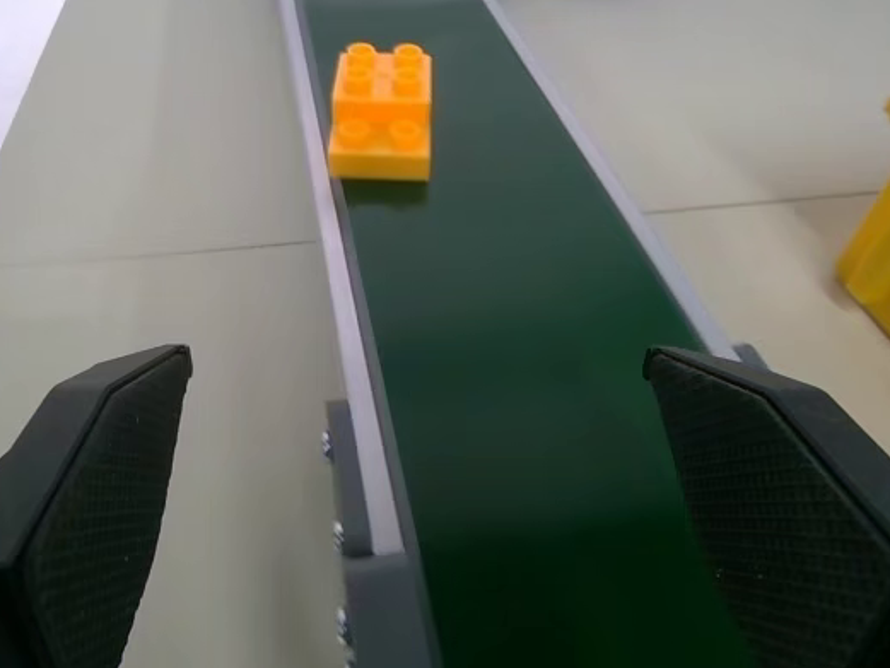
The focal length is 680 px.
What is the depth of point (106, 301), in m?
0.28
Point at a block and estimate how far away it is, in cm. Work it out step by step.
Pixel: (381, 103)
Endpoints: (332, 110), (430, 113)
Size in pixels = √((430 − 332)² + (113 − 110)²) = 98 px
True size ≈ 3.0 cm
Depth = focal length × true size ÷ size in pixels = 680 × 3.0 ÷ 98 = 20.8 cm
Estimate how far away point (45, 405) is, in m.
0.07
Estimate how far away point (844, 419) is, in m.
0.07
